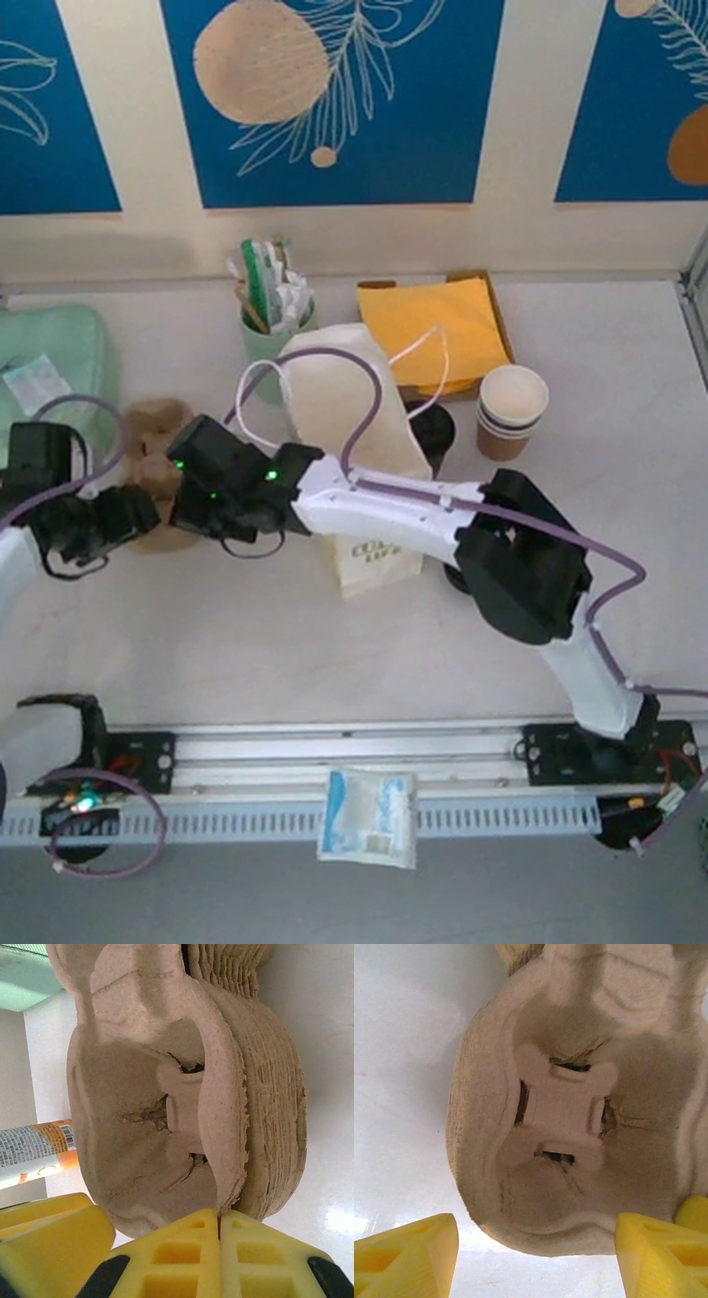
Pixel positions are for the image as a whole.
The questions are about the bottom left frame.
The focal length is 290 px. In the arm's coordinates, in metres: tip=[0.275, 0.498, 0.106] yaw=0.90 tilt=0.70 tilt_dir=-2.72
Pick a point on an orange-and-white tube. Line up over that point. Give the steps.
Orange-and-white tube: pixel (25, 1157)
Going straight down, the gripper lands at: (312, 1160)
Gap right in the image: about -0.237 m
Gap up in the image: about -0.027 m
Image right, in the arm's axes = (cos(yaw), sin(yaw)) = (cos(0.90), sin(0.90)) = (0.622, 0.783)
Image up, in the arm's axes = (-sin(yaw), cos(yaw)) = (-0.783, 0.622)
Move = gap right * image right + gap up * image up = -0.237 * (0.622, 0.783) + (-0.027) * (-0.783, 0.622) = (-0.126, -0.202) m
Goal = tip + move = (0.275, 0.498) + (-0.126, -0.202) = (0.149, 0.296) m
Length of the move = sqrt((-0.126)^2 + (-0.202)^2) = 0.238 m
Lined up already (within 0.02 m)? 0.238 >= 0.02, so no
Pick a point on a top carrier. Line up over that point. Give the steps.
Top carrier: pixel (157, 1091)
Going straight down, the gripper lands at: (312, 1160)
Gap right in the image: about -0.072 m
Gap up in the image: about 0.038 m
Image right, in the arm's axes = (cos(yaw), sin(yaw)) = (cos(0.90), sin(0.90)) = (0.622, 0.783)
Image up, in the arm's axes = (-sin(yaw), cos(yaw)) = (-0.783, 0.622)
Move = gap right * image right + gap up * image up = -0.072 * (0.622, 0.783) + 0.038 * (-0.783, 0.622) = (-0.075, -0.033) m
Goal = tip + move = (0.275, 0.498) + (-0.075, -0.033) = (0.200, 0.465) m
Length of the move = sqrt((-0.075)^2 + (-0.033)^2) = 0.082 m
Lined up already (within 0.02 m)? 0.082 >= 0.02, so no
